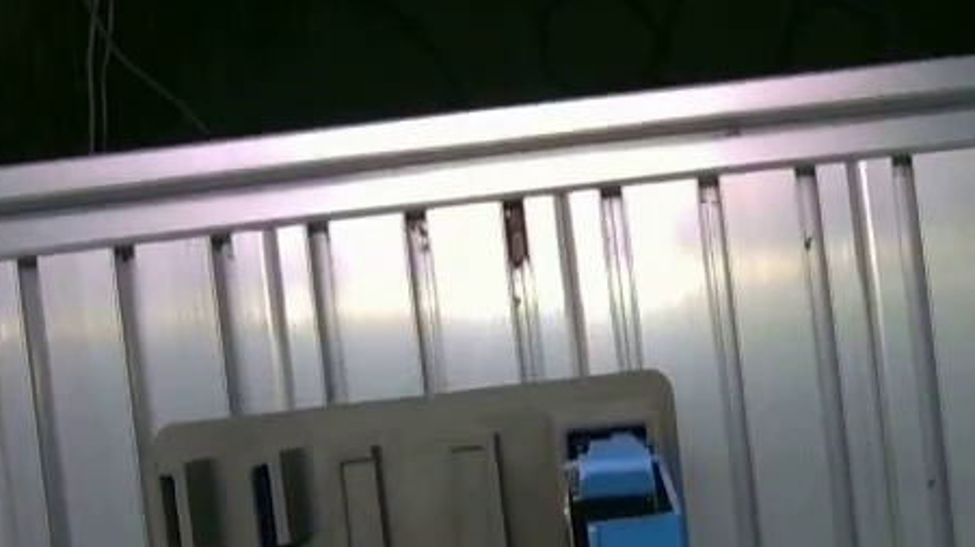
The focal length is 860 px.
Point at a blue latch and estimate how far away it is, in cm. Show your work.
Pixel: (623, 494)
Edges: (589, 543), (683, 526)
Size in the image = √((683 − 589)² + (543 − 526)²) = 96 px
Actual size ≈ 2.1 cm
Distance from the camera = focal length × actual size / size in the image = 860 × 2.1 / 96 = 18.8 cm
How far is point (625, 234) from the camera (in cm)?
35.0
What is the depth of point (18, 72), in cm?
118.6
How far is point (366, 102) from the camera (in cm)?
118.9
